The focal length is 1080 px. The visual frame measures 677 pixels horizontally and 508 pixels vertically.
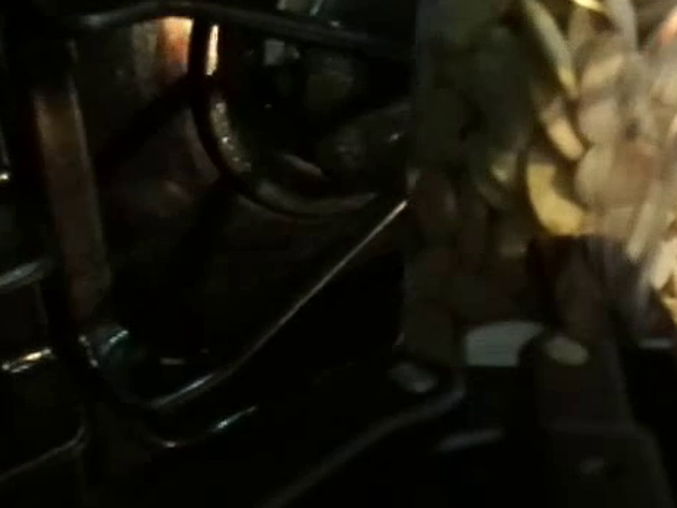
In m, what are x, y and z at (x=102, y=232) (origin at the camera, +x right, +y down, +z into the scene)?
(-0.058, -0.005, 0.266)

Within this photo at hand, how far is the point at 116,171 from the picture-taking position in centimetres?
29.0

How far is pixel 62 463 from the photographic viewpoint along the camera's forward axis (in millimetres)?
275

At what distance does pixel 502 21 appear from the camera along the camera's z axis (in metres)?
0.157

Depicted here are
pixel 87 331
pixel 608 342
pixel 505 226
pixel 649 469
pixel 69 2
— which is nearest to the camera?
pixel 649 469

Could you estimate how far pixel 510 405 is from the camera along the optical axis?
0.400ft

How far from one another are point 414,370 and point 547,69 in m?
0.054

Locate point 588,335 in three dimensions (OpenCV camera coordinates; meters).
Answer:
(0.031, 0.010, 0.134)

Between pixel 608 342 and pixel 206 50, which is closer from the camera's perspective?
pixel 608 342

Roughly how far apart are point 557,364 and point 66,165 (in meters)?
0.156

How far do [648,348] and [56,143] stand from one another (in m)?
0.155

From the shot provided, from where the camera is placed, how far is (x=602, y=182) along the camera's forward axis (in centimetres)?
15.3

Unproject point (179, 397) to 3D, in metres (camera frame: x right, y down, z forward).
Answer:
(-0.041, 0.037, 0.287)

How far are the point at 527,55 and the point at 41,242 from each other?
0.440ft

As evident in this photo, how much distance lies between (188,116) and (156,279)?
4.9 cm

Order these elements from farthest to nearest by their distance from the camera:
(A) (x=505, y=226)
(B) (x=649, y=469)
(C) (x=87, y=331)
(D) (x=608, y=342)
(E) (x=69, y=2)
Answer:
(C) (x=87, y=331) → (E) (x=69, y=2) → (A) (x=505, y=226) → (D) (x=608, y=342) → (B) (x=649, y=469)

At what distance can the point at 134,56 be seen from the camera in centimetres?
27.7

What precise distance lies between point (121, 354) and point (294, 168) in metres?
0.078

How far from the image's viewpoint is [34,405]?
267mm

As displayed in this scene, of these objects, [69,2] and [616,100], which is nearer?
[616,100]

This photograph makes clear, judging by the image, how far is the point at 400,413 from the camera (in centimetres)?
11.4

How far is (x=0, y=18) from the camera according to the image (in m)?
0.213

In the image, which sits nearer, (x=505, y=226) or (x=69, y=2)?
(x=505, y=226)
